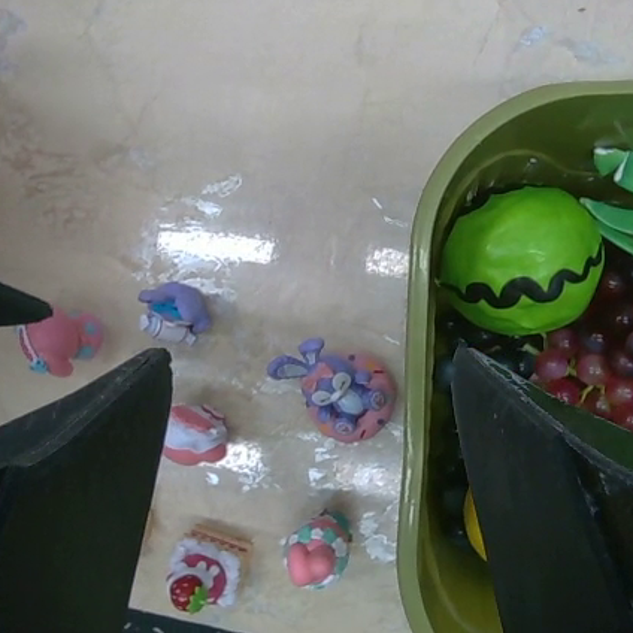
Question: Output the position of the purple-and-pink bunny toy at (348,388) minus the position of the fingertips, along camera axes x right, y up, z backward, in millimetres.
Answer: (24, -48, -242)

